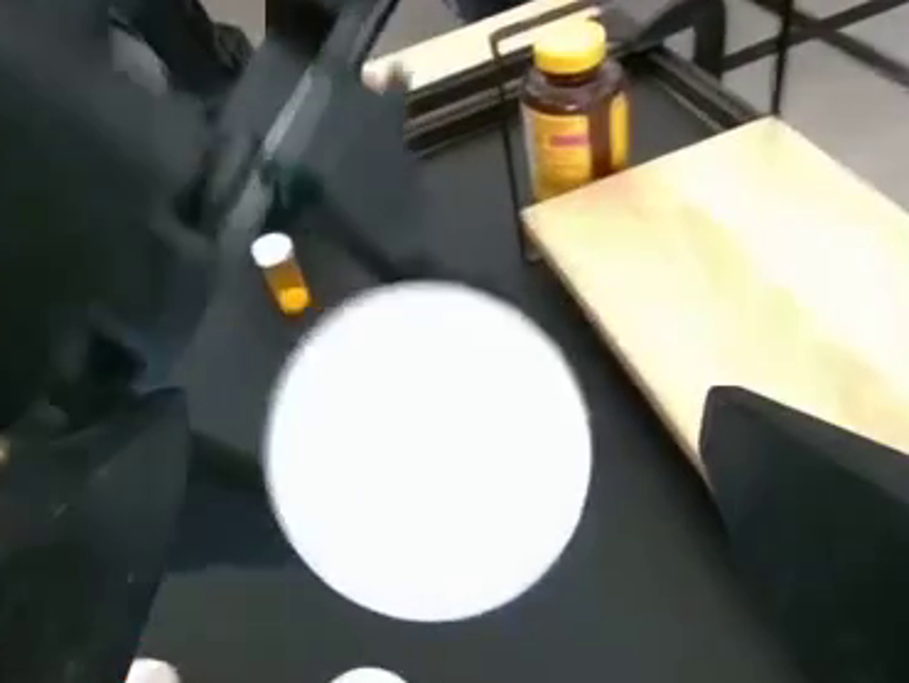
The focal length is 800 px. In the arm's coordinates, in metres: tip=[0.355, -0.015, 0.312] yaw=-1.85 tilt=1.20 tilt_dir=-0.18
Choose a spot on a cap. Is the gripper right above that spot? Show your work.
Cap: pixel (428, 448)
Going straight down, the gripper lands at: (454, 447)
Error right in the image ≈ -0.004 m
Error up in the image ≈ 0.000 m
Image right, in the arm's axes = (cos(yaw), sin(yaw)) = (cos(-1.85), sin(-1.85)) = (-0.276, -0.961)
Image up, in the arm's axes = (-sin(yaw), cos(yaw)) = (0.961, -0.276)
Move = error right × image right + error up × image up = -0.004 × (-0.276, -0.961) + 0.000 × (0.961, -0.276) = (0.001, 0.004) m
New position = tip + move = (0.355, -0.015) + (0.001, 0.004) = (0.356, -0.011) m
Distance to move = √(0.001² + 0.004²) = 0.004 m
Lined up (within 0.02 m)? 0.004 < 0.02, so yes
